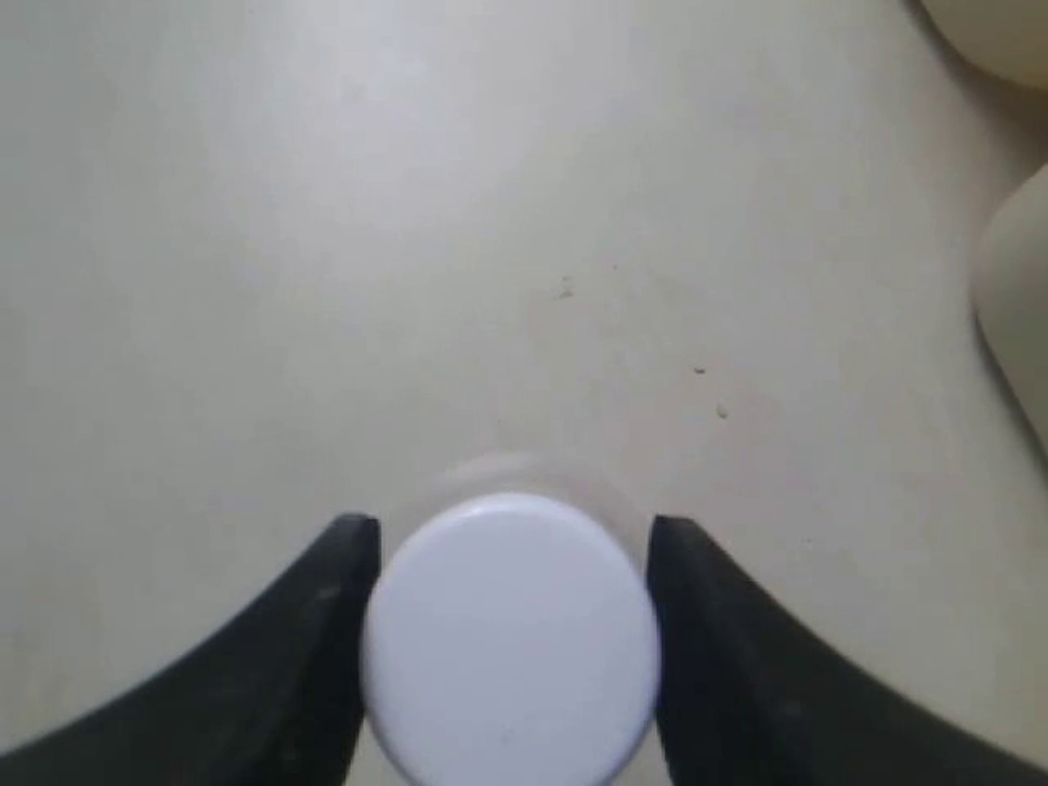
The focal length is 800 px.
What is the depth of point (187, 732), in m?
0.065
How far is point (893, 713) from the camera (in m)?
0.071
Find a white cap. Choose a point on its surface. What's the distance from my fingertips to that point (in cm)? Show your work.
Where the fingertips would meet: at (518, 570), depth ~ 12.0 cm
White cap: at (511, 641), depth ~ 9.9 cm
Forward = object depth - fingertip depth = 9.9 - 12.0 = -2.1 cm
Right of the fingertips ~ -0.1 cm
Down from the fingertips ~ 0.3 cm
Distance = sqrt(forward**2 + right**2 + down**2) = sqrt((-2.1)**2 + (-0.1)**2 + 0.3**2) = 2.1 cm
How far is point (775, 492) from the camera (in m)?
0.253
